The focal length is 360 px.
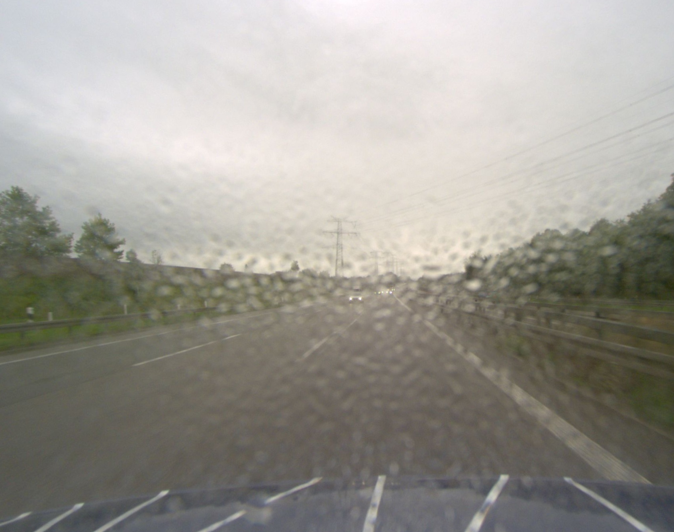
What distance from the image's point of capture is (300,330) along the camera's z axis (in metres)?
15.9

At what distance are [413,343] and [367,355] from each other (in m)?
2.18

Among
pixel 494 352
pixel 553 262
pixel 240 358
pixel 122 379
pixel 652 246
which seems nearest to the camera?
pixel 122 379

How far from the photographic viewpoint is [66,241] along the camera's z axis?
1712 inches

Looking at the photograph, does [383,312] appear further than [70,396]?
Yes

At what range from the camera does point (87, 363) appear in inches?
400

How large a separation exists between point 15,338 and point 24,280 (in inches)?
741

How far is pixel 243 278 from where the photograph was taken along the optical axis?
68.5 meters

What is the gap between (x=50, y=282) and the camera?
35.5m

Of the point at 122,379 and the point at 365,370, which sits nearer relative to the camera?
the point at 365,370

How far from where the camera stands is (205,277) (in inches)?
2250

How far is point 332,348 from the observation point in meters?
10.6

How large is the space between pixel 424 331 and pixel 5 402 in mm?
11256

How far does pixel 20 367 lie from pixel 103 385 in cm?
444

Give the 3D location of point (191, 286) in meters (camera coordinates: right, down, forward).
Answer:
(-18.93, 3.06, 51.54)

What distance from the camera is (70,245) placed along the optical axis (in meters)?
43.1

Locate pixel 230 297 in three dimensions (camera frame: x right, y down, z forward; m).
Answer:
(-15.01, 4.99, 55.56)

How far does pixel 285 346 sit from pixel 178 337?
20.2 feet

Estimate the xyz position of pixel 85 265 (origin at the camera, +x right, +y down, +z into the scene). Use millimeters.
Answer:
(-24225, 193, 39457)

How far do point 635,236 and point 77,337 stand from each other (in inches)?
2356

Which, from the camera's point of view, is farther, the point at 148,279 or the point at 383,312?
the point at 148,279

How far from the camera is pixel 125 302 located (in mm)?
38897

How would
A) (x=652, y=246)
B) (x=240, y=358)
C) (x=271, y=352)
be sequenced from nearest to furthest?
(x=240, y=358) < (x=271, y=352) < (x=652, y=246)
